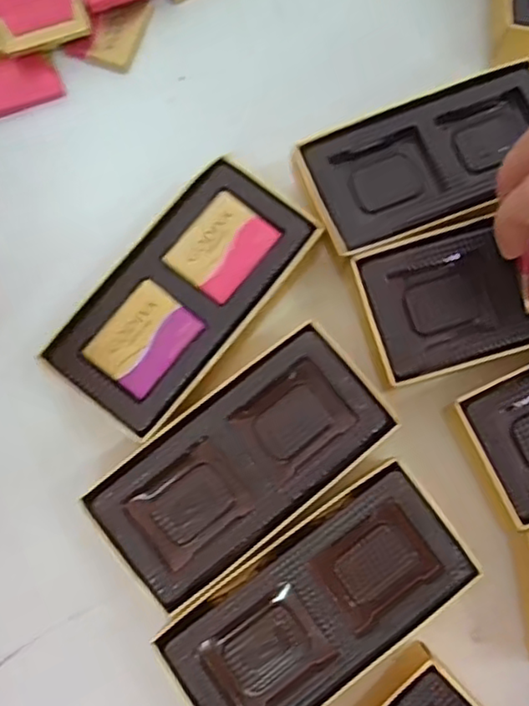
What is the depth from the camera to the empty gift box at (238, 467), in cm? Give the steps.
Opposite edges: (123, 558), (355, 371)
Real size across the line of sight ≈ 12.2 cm
Size in the image = √((355 - 123)² + (558 - 371)²) = 298 px
Focal length ≈ 650 px
Depth = focal length × real size / size in the image = 650 × 12.2 / 298 = 26.6 cm
